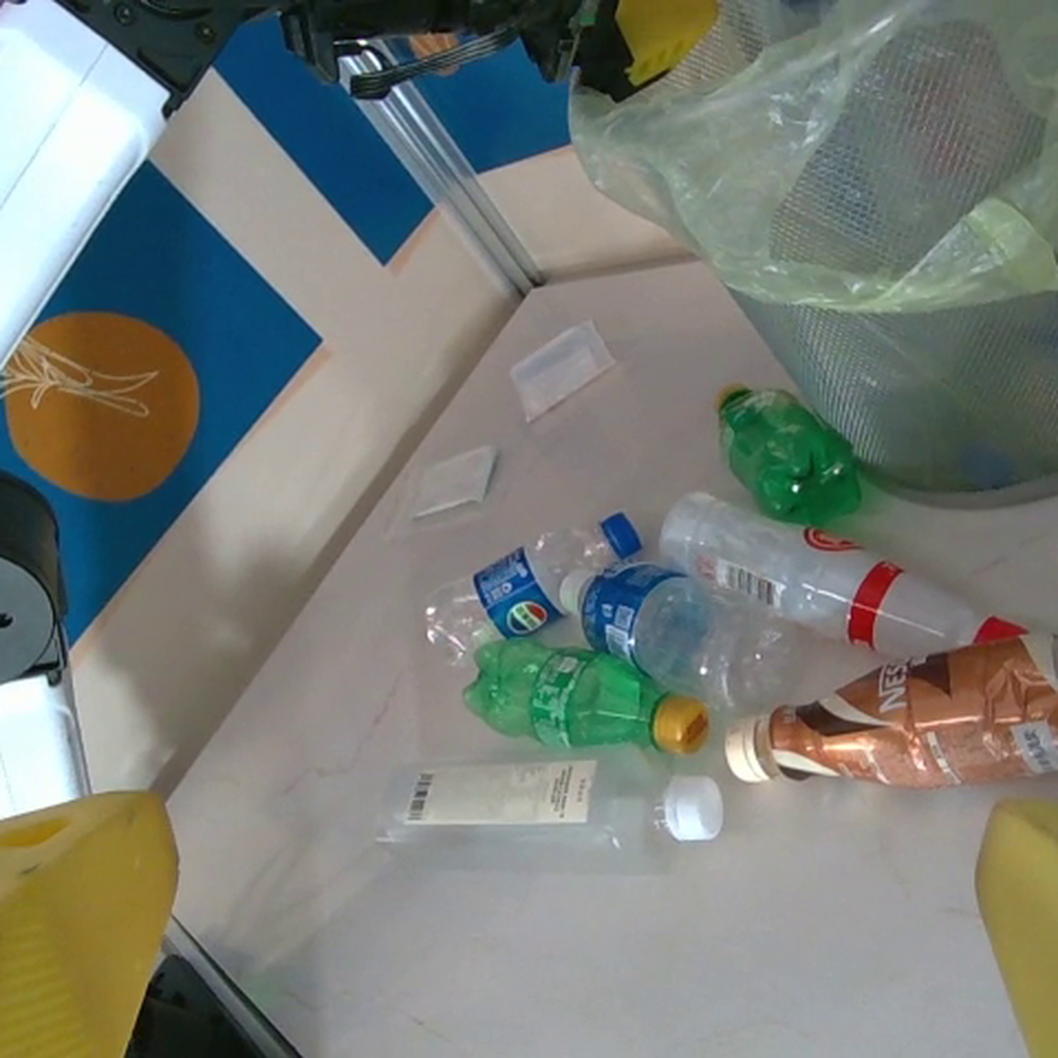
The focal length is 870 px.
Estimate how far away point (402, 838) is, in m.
0.50
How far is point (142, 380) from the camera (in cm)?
75.8
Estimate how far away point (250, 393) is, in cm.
82.8
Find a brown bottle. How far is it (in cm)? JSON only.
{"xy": [992, 710], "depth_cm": 34.5}
